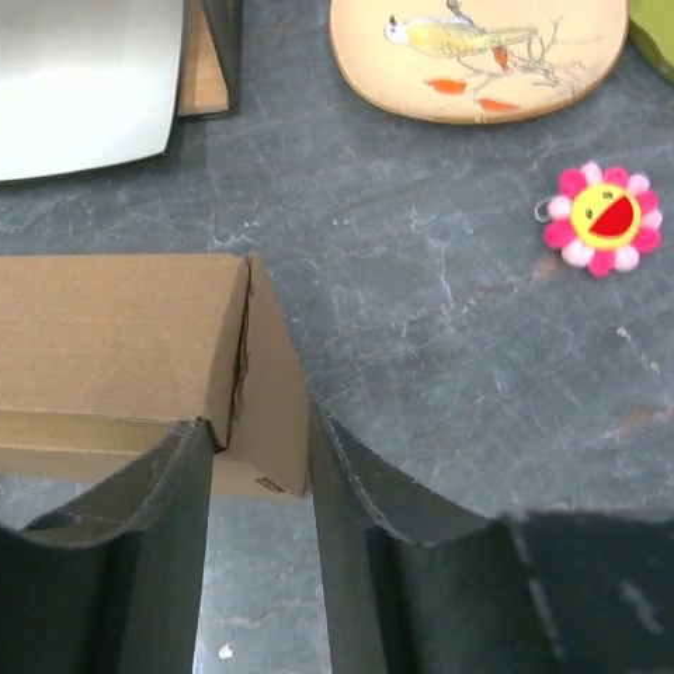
Comparing the flower toy with the plain brown paper box, the object at greater depth is the flower toy.
The distance of the plain brown paper box located at [32, 365] from the flower toy located at [603, 221] is about thirteen inches.
